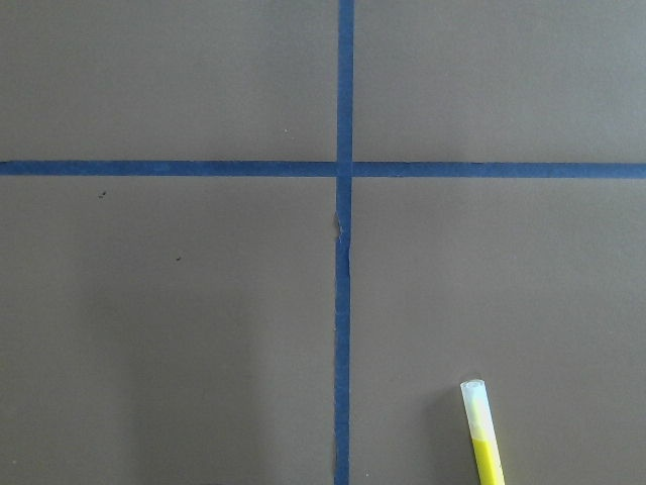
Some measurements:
The camera sees the point at <528, 253> at a depth of 31 cm.
The distance between the lens and the point at <282, 401> is 31 cm.
Taking depth into account, the point at <308, 286> and the point at <585, 170> are 20 cm apart.
The z-distance from the camera to the point at <232, 130> is 31 cm.
The picture puts the point at <560, 85> at a depth of 31 cm.
The 3D distance between the point at <174, 297> and the point at <232, 130> comes to 12 cm.
The camera is separated from the point at <174, 297> by 31 cm.
